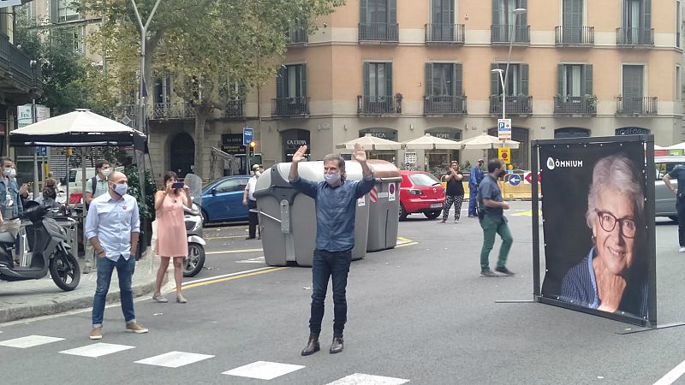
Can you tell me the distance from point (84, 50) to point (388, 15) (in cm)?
2192

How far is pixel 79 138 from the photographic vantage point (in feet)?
50.9

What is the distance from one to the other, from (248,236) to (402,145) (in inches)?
786

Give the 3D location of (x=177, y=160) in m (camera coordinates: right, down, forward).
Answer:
(-9.33, -1.82, 48.09)

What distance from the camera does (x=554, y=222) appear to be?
10.1 m

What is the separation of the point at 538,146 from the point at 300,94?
34.4 meters

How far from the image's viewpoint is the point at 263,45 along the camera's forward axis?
31641 millimetres

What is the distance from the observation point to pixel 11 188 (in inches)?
599

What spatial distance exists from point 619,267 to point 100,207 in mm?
5585

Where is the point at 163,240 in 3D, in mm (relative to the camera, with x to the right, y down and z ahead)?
(-2368, 642, 11273)

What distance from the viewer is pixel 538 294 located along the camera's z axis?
34.4 ft

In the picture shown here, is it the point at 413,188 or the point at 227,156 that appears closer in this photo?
the point at 413,188

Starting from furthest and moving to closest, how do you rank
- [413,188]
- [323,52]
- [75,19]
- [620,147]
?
[75,19] → [323,52] → [413,188] → [620,147]

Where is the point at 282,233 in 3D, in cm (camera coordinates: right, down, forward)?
(-105, 72, 1495)

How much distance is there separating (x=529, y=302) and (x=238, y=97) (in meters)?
34.4

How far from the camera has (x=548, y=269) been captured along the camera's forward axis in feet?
33.8

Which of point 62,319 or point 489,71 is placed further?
point 489,71

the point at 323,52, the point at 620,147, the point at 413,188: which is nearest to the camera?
the point at 620,147

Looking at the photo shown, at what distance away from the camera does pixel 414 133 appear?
43.7m

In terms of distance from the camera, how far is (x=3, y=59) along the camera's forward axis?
21.8 m

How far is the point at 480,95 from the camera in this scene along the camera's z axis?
145 feet

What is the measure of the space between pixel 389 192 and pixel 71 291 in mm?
7304

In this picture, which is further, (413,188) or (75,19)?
(75,19)
